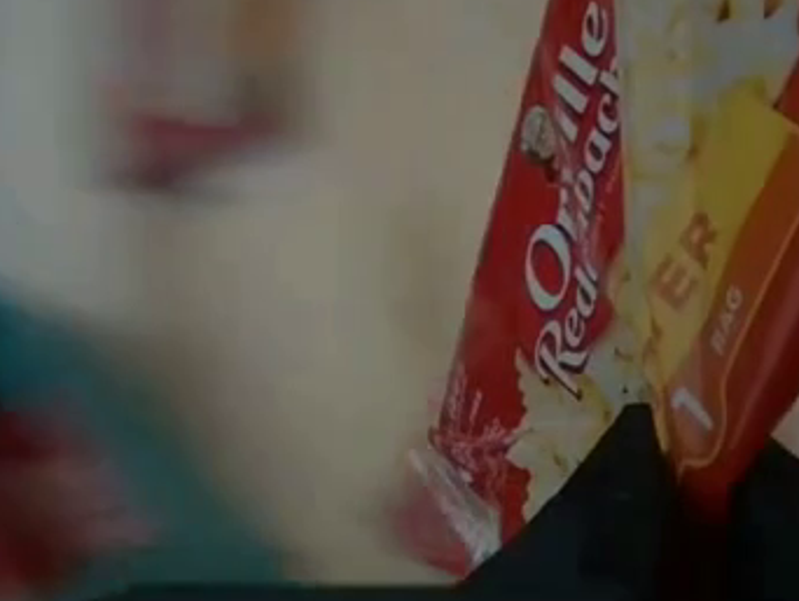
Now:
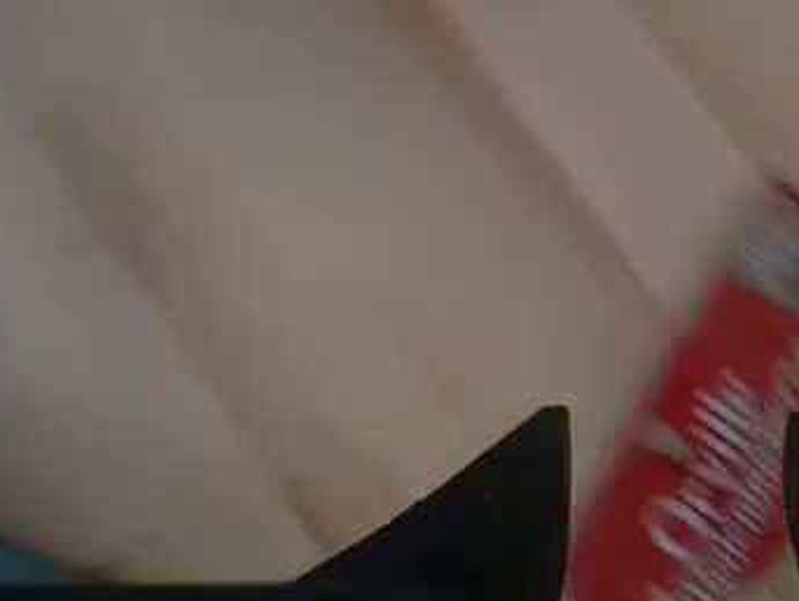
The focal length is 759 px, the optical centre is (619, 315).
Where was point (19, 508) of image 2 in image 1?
[241, 477]
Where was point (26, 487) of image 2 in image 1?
[253, 463]
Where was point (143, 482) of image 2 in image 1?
[344, 493]
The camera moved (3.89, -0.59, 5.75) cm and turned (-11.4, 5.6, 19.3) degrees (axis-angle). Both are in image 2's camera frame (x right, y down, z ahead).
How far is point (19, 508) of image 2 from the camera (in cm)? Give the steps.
Same point in image 1: (241, 477)
Lens distortion: too large to triangulate
Depth by eye ~ 26.5 cm
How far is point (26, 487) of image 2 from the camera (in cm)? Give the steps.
Same point in image 1: (253, 463)
Lens distortion: too large to triangulate
Depth by eye ~ 26.5 cm
